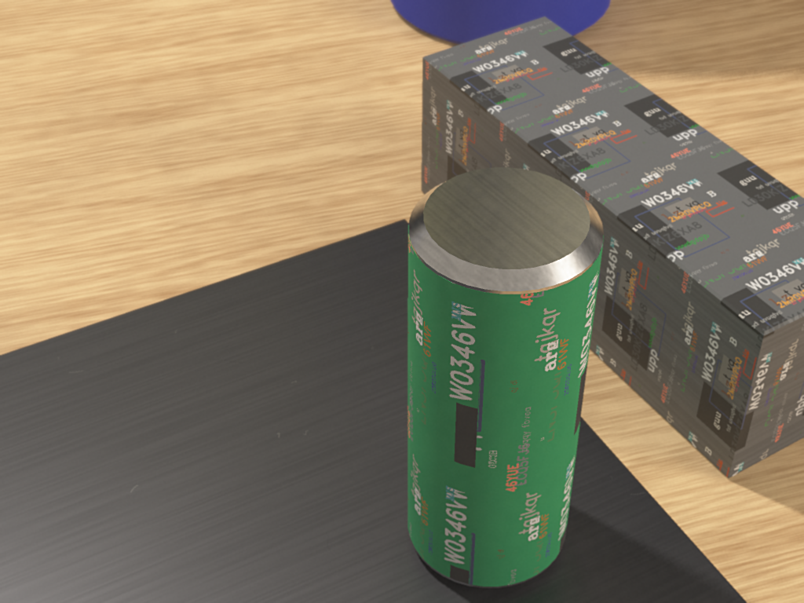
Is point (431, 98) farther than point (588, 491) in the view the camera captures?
Yes

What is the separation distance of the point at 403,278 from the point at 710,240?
5.54 inches

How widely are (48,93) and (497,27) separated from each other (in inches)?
8.97

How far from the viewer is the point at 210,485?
45.5cm

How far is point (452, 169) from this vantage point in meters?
0.551

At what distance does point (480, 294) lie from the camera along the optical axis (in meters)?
0.337

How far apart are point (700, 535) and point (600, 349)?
8.9cm

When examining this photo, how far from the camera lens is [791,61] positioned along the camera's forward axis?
0.668m

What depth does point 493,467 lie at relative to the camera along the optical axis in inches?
14.93

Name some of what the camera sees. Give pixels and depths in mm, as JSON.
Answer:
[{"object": "can", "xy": [497, 370], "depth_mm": 353}]

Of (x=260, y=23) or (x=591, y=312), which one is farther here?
(x=260, y=23)

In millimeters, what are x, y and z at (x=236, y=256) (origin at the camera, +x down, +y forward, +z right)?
(-19, 551, -70)

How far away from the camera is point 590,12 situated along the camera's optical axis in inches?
26.79

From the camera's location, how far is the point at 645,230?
1.479ft

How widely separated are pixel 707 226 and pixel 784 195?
0.116 feet

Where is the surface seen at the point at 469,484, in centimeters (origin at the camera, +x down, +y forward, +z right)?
(5.4, 38.6, 2.0)

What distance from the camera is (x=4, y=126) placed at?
2.048 ft

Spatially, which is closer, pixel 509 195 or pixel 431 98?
pixel 509 195
